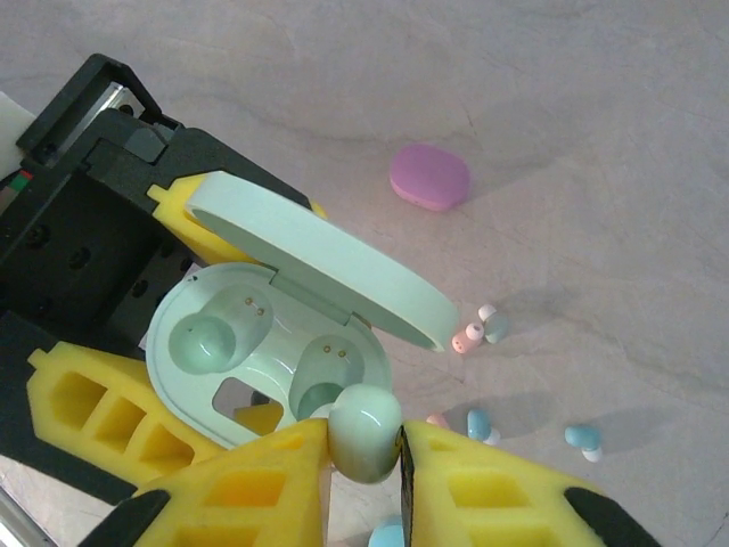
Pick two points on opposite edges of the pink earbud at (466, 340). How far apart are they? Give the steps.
Physical size ≈ 2.5 cm
Edges: (455, 349), (483, 328)
Apparent size = sqrt((483 - 455)^2 + (349 - 328)^2) = 35 px
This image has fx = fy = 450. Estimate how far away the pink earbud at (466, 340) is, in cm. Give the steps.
Depth = focal length * physical size / apparent size = 450 * 2.5 / 35 = 32.1 cm
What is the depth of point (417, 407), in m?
0.320
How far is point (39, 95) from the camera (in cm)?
39.8
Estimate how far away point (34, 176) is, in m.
0.106
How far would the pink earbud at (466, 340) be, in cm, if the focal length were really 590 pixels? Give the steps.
Depth = focal length * physical size / apparent size = 590 * 2.5 / 35 = 42.1 cm
